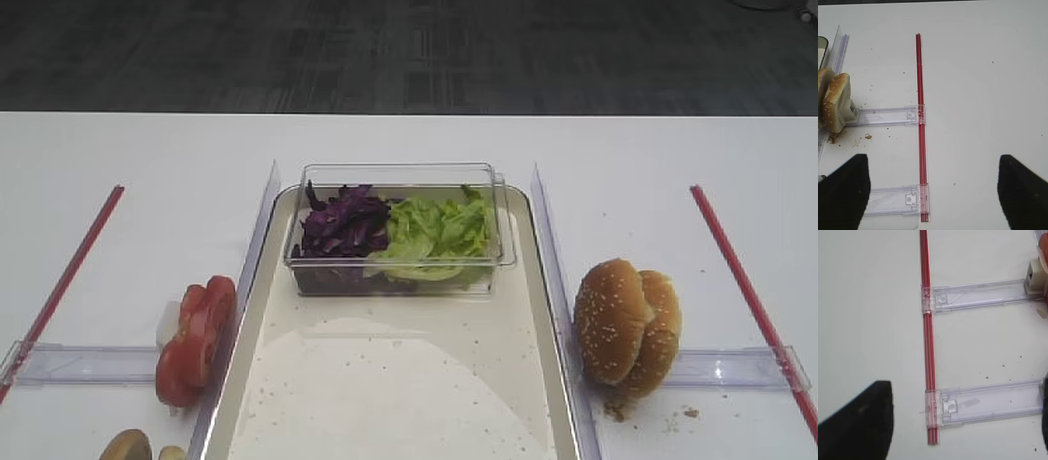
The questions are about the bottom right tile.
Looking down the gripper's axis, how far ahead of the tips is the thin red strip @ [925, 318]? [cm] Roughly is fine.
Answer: about 26 centimetres
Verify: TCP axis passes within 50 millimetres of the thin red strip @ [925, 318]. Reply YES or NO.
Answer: NO
